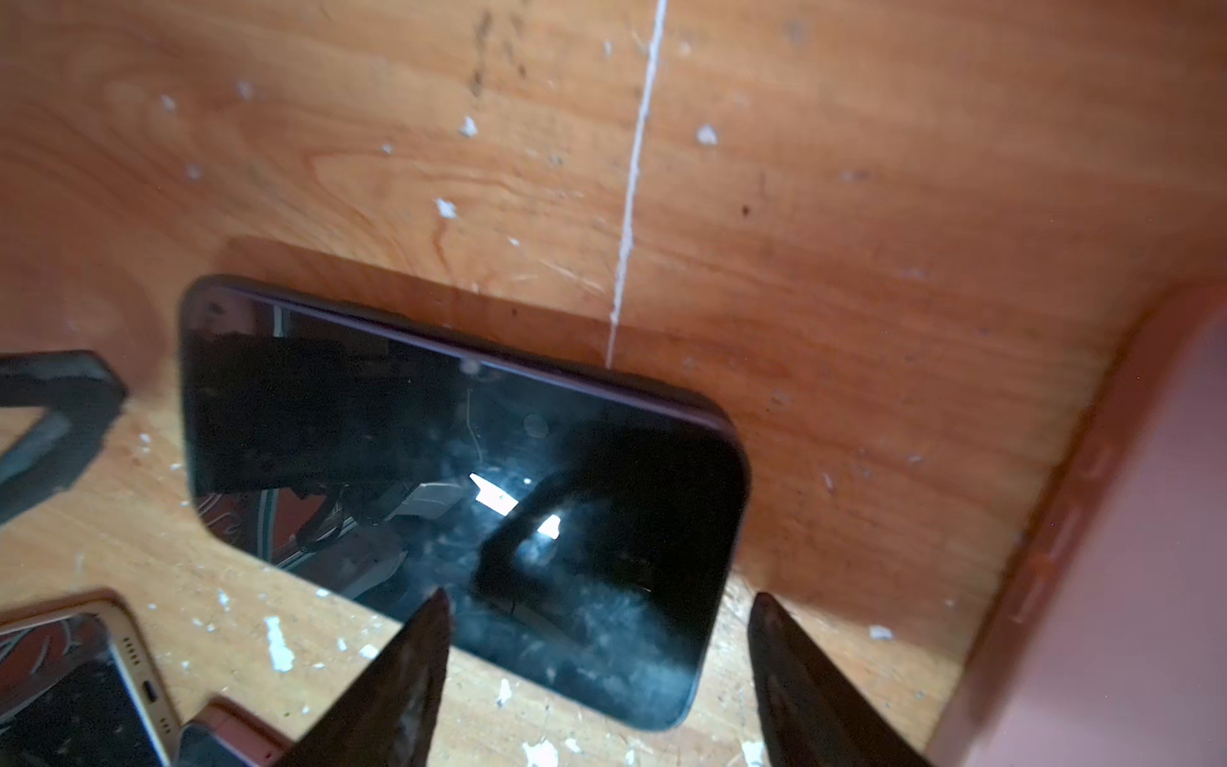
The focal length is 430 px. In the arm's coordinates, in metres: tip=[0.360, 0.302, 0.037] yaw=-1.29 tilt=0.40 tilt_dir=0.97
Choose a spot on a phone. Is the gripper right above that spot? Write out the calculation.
Phone: at (464, 464)
Spot straight below the gripper: (602, 597)
Error right in the picture ≈ -0.034 m
Error up in the picture ≈ 0.027 m
Picture right, in the arm's axes = (cos(yaw), sin(yaw)) = (cos(-1.29), sin(-1.29)) = (0.277, -0.961)
Picture up, in the arm's axes = (-sin(yaw), cos(yaw)) = (0.961, 0.277)
Move = error right × picture right + error up × picture up = -0.034 × (0.277, -0.961) + 0.027 × (0.961, 0.277) = (0.017, 0.040) m
Target = tip + move = (0.360, 0.302) + (0.017, 0.040) = (0.377, 0.342) m
Distance to move = √(0.017² + 0.040²) = 0.043 m
Lined up (within 0.02 m)? 0.043 ≥ 0.02, so no
